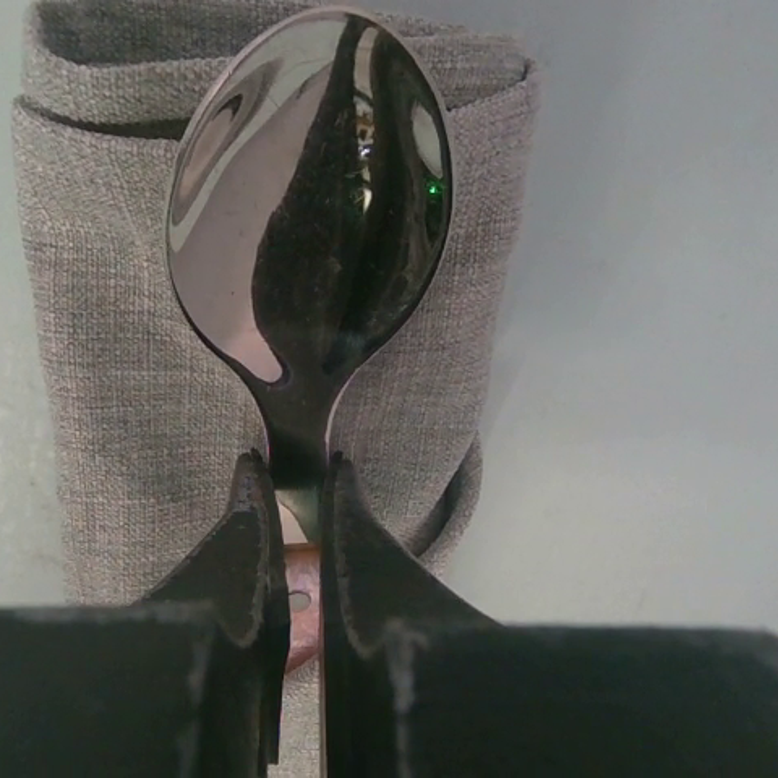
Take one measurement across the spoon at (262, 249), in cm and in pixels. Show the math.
Real span ~ 4.3 cm
Edges: (169, 209), (410, 314)
Span in the image = sqrt((410 - 169)**2 + (314 - 209)**2) = 263 px
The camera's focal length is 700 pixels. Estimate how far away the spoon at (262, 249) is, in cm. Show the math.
Distance = focal length * real span / span in the image = 700 * 4.3 / 263 = 11.4 cm
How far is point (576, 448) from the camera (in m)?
0.17
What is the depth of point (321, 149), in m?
0.11
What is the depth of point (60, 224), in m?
0.12
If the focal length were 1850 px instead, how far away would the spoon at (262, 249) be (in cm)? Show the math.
Distance = focal length * real span / span in the image = 1850 * 4.3 / 263 = 30.2 cm
